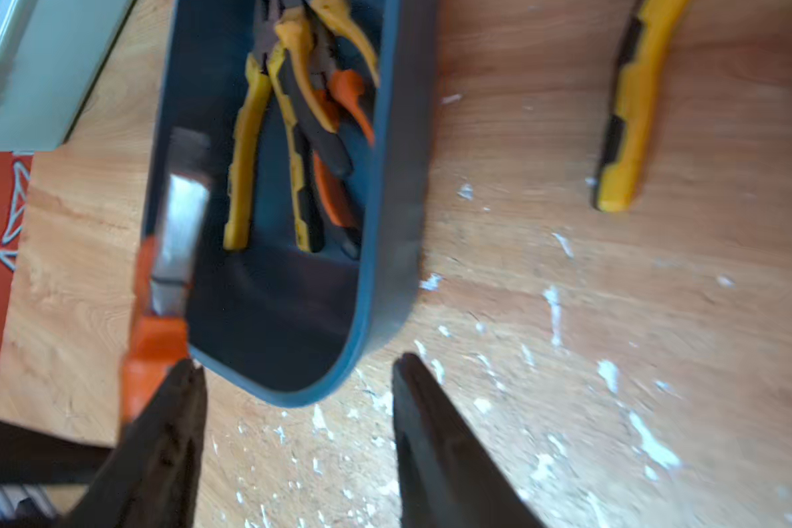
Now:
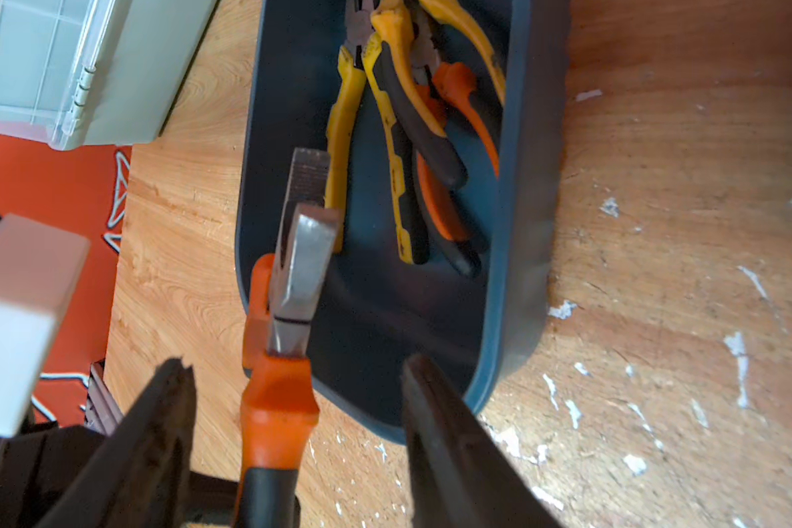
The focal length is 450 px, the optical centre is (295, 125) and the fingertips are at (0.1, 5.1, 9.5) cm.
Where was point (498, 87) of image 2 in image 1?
[378, 89]
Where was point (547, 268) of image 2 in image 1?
[418, 246]
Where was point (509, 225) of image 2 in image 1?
[379, 203]
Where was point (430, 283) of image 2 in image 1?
[325, 269]
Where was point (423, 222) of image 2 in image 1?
[318, 213]
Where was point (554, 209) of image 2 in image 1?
[424, 195]
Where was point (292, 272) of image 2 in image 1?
[168, 232]
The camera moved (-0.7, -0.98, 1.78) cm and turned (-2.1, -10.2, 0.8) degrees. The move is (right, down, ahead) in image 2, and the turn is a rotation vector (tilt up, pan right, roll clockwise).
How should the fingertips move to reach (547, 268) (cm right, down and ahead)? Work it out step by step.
In image 1: (418, 246)
Lens distortion: small
With the camera's turn undone = (418, 246) rotated by (2.1, 10.2, -0.8) degrees = (510, 234)
Parallax in x = 510 - 547 = -37 px
Pixels from centre = 510 - 295 = 215 px
Depth = (focal length * move right - pixels from centre * move ahead) / parallax = (450 * (-0.7) - 215 * 1.78) / (-37) = (-315 - 382.7) / (-37) = -697.7 / (-37) = 18.9 cm
Right of the camera: about 10.6 cm
Down from the camera: about 5.6 cm
From the fingertips = (right, down, depth) - fingertips = (10.6, 5.6, 18.9) - (0.1, 5.1, 9.5) = (10.5, 0.5, 9.4) cm
Between the fingers? no
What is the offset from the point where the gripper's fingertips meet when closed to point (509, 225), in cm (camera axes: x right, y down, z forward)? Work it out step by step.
In image 1: (379, 203)
Lens distortion: small
With the camera's turn undone = (379, 203) rotated by (2.1, 10.2, -0.8) degrees = (466, 188)
Parallax in x = 466 - 509 = -43 px
Pixels from centre = 466 - 295 = 171 px
Depth = (focal length * move right - pixels from centre * move ahead) / parallax = (450 * (-0.7) - 171 * 1.78) / (-43) = (-315 - 304.38) / (-43) = -619.38 / (-43) = 14.4 cm
Right of the camera: about 6.9 cm
Down from the camera: about 3.0 cm
From the fingertips = (right, down, depth) - fingertips = (6.9, 3.0, 14.4) - (0.1, 5.1, 9.5) = (6.8, -2.1, 4.9) cm
Between the fingers? no
